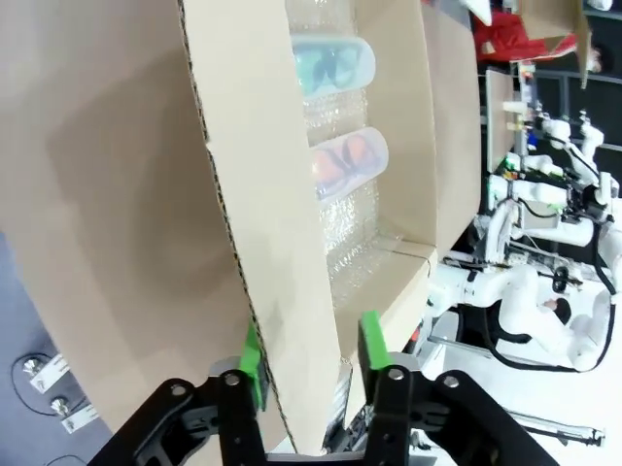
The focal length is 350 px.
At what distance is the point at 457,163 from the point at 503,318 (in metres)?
0.497

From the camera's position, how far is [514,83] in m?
3.587

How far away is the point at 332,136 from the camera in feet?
1.241

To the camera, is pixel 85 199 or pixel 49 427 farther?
pixel 49 427

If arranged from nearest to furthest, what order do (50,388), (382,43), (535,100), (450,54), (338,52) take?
(338,52) < (382,43) < (450,54) < (50,388) < (535,100)

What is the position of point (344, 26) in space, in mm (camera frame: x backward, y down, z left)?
(-366, -252, -41)

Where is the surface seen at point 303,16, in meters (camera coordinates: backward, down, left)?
(-0.312, -0.227, 0.007)

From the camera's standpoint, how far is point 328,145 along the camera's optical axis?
33.7cm

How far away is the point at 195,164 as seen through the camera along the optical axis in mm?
270

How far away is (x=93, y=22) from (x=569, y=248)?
19.515 feet

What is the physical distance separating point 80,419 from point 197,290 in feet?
3.766

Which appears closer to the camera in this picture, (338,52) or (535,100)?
(338,52)

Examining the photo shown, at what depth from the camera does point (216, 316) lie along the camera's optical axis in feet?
1.019

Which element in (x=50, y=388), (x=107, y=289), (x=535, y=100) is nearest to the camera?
(x=107, y=289)

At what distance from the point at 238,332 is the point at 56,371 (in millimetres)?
949

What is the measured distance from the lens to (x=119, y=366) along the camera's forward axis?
23.7cm

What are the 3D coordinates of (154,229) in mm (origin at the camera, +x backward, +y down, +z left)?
(-250, -7, 119)

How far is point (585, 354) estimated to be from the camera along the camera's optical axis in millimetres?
845

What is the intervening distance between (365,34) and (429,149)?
0.162 m

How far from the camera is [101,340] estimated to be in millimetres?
224

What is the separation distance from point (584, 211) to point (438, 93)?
0.502 meters

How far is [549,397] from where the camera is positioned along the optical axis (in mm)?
2508

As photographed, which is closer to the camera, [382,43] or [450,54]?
[382,43]
